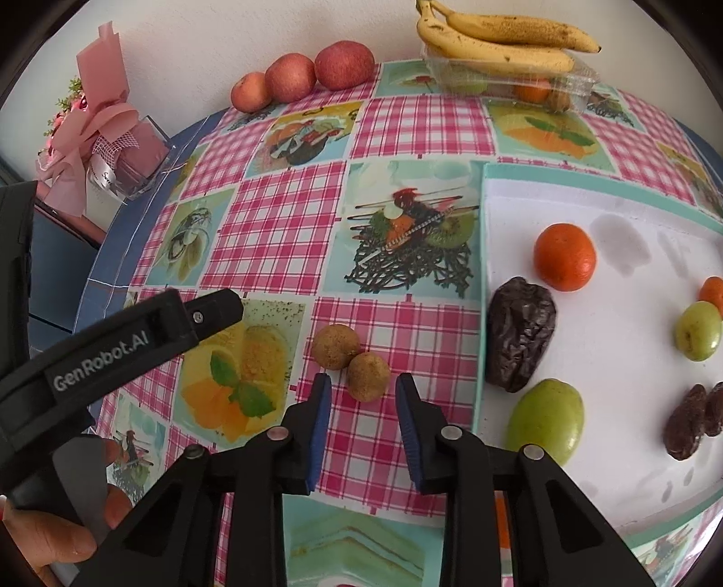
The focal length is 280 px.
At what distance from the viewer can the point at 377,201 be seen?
0.634 ft

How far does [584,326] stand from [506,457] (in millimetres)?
109

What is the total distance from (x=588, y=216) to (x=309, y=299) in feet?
0.685

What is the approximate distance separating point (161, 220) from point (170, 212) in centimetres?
2.1

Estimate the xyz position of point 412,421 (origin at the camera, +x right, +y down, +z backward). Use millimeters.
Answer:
(17, 36, -85)

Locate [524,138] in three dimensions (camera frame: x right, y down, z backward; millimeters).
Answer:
(139, -145, -170)

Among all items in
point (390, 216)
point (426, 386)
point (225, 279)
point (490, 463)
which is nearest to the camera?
point (490, 463)

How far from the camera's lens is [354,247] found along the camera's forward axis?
0.613ft

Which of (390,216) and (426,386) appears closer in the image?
(426,386)

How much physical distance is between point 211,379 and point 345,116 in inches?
11.03

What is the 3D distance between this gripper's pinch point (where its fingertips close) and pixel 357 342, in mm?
30

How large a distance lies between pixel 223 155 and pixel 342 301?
28.2 centimetres

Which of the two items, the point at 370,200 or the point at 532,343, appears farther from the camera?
the point at 370,200

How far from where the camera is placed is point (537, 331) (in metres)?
0.109

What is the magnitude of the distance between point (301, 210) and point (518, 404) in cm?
20.4

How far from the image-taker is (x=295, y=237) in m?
0.205

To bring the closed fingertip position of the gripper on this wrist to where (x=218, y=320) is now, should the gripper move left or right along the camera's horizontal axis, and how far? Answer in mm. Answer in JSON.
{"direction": "left", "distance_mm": 67}

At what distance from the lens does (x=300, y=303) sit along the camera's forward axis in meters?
0.185

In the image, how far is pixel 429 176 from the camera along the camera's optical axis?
0.186 m

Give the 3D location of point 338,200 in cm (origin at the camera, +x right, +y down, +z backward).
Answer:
(-1.7, -8.6, -20.4)

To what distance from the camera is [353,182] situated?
0.204 m

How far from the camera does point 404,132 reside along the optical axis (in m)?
0.205

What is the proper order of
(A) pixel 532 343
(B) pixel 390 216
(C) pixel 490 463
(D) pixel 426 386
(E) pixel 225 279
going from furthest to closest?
(E) pixel 225 279 → (B) pixel 390 216 → (D) pixel 426 386 → (A) pixel 532 343 → (C) pixel 490 463

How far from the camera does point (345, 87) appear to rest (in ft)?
0.881

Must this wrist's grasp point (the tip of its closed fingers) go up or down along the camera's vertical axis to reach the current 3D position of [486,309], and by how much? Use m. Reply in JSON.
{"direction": "up", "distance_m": 0.037}

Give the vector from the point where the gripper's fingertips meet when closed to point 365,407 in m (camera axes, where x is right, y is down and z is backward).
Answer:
(0.002, 0.018, -0.021)

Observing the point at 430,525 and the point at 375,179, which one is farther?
the point at 375,179
